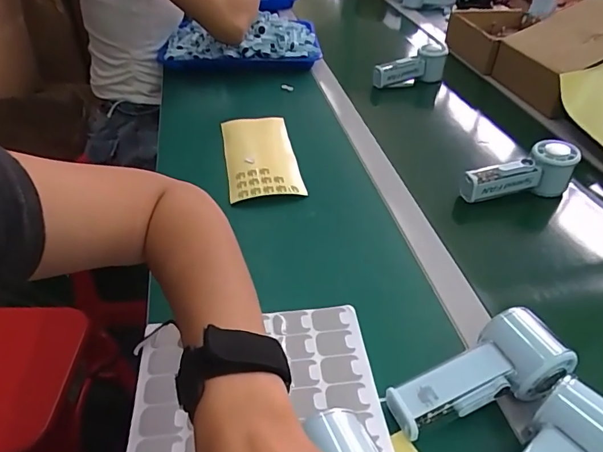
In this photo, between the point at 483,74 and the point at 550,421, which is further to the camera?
the point at 483,74

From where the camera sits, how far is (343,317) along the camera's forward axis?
42.8cm

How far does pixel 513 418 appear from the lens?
37.5cm

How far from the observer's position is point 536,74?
77.4 centimetres

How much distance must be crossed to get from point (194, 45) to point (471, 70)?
1.855 feet

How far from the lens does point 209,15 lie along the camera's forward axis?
790 mm

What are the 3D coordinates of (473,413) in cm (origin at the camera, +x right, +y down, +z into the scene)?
(14.0, 15.3, 36.4)

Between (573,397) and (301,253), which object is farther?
(301,253)

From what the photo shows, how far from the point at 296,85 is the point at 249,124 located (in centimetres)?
15.6

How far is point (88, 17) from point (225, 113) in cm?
31.4

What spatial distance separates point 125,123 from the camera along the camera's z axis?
0.958 m

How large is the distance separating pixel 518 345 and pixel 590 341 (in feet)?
1.221

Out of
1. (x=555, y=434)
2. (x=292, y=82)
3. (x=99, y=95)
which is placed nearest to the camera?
(x=555, y=434)

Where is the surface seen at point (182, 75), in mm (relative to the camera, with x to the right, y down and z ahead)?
(-242, -305, 907)

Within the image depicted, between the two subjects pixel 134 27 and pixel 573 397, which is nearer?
pixel 573 397

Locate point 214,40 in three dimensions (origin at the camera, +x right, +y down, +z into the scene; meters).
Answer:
(-0.169, -0.359, 0.860)

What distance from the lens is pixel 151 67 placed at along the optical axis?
90.5 cm

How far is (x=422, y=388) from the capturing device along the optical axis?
0.360 meters

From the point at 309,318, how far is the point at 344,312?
0.035 meters

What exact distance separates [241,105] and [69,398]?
0.588 meters

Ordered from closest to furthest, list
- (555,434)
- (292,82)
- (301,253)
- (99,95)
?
(555,434) < (301,253) < (292,82) < (99,95)

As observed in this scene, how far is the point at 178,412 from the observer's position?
35.5 cm

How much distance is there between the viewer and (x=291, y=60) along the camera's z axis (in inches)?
35.35
